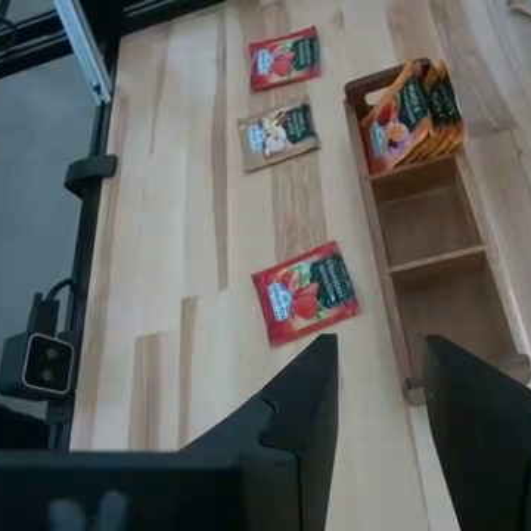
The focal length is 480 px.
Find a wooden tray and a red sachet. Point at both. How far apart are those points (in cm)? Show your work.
Wooden tray: at (429, 229), depth ≈ 37.1 cm
Red sachet: at (309, 301), depth ≈ 37.4 cm
Offset in the image plane ≈ 10.9 cm
Depth offset = 37.4 − 37.1 = 0.3 cm
Distance = √(offset in the image plane² + depth offset²) = √(10.9² + 0.3²) = 10.9 cm
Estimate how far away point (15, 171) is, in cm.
193.1
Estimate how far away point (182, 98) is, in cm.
51.6
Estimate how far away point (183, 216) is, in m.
0.448
